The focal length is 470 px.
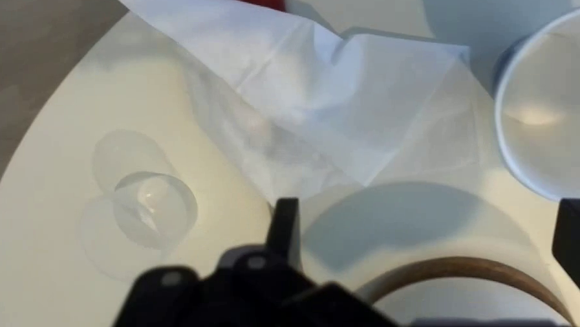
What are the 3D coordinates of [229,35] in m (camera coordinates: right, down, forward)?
(-0.039, -0.085, 0.319)

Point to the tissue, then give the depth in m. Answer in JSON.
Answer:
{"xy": [333, 85], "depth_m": 0.331}

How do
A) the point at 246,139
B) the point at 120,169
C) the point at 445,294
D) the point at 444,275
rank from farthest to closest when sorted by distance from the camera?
1. the point at 120,169
2. the point at 246,139
3. the point at 444,275
4. the point at 445,294

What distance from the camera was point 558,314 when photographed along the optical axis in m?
0.311

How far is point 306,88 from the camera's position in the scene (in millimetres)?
331

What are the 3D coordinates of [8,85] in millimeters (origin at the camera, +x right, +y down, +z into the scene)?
(-725, -203, 1309)

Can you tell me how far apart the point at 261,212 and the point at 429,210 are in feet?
0.439

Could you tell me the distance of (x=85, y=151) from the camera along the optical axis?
0.414 meters

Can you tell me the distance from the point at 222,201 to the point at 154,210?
0.062m

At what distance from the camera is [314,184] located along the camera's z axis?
1.208 ft

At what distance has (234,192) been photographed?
390mm

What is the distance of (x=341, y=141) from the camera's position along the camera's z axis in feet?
1.128

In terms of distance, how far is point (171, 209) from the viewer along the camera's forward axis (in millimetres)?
407

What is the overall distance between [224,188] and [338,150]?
10.3 cm

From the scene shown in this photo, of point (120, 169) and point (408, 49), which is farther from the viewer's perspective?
point (120, 169)

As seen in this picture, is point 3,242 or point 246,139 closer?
point 246,139

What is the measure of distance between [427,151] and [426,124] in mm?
20

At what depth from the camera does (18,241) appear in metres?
0.460
